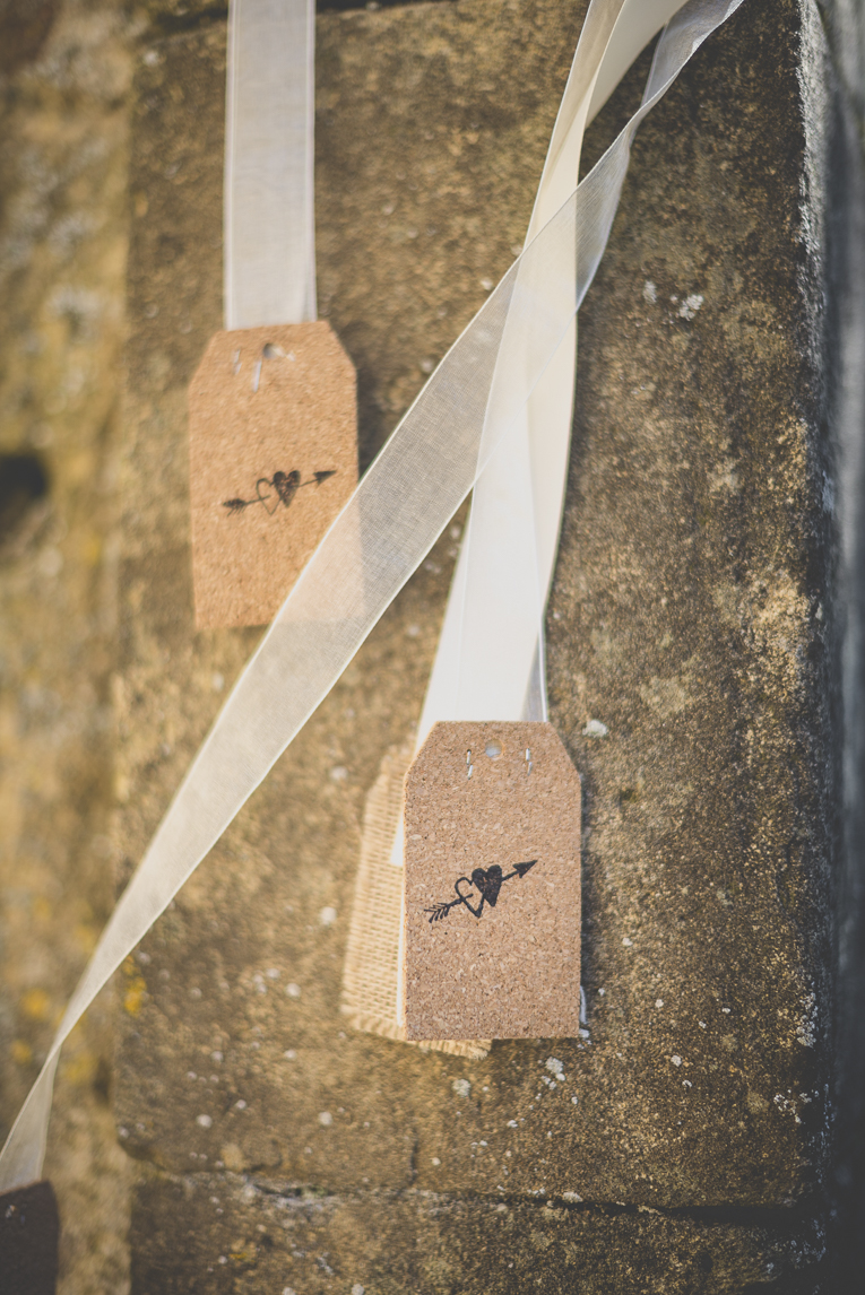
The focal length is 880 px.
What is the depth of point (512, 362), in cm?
21.1
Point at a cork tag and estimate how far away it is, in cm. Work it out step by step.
Position in the image: (491, 886)
Endpoints: (491, 1036), (493, 726)
Size in pixels = sqrt((493 - 491)^2 + (1036 - 726)^2) = 310 px
Actual size ≈ 7.0 cm
Distance = focal length * actual size / size in pixels = 880 * 7.0 / 310 = 19.9 cm
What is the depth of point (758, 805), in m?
0.21
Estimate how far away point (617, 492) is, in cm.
22.1
